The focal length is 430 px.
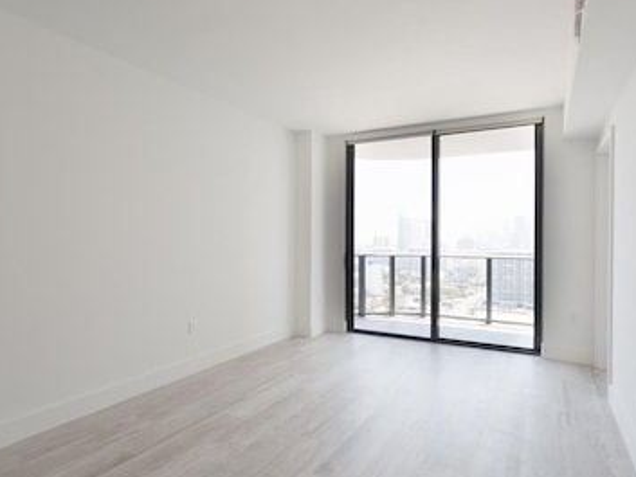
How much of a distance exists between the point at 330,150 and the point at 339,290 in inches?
71.4

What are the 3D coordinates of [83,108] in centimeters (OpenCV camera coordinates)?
(-160, -89, 301)

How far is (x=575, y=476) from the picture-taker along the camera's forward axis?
215 centimetres

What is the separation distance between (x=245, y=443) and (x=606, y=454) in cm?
204

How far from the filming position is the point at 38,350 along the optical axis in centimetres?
276

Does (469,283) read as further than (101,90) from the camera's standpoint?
Yes

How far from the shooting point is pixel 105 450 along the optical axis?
2489mm

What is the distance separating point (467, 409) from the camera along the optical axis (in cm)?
301

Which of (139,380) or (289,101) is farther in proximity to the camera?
(289,101)

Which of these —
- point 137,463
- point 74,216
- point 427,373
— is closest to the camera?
point 137,463

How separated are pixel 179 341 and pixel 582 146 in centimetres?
424

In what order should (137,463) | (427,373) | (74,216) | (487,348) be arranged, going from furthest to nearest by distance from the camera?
(487,348), (427,373), (74,216), (137,463)

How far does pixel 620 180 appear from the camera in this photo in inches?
111

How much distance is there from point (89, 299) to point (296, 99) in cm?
247

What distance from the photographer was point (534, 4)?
7.65ft

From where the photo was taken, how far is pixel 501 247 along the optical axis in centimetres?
482

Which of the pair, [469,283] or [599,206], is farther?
[469,283]

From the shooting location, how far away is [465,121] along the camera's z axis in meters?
4.69

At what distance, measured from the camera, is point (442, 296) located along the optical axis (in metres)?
5.14

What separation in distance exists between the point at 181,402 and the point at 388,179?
3.52 metres

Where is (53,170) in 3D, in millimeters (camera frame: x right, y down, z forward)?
(-1706, -442, 2834)

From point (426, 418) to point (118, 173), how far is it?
9.22 ft

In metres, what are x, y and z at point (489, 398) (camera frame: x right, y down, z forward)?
(1.30, 1.21, 3.21)
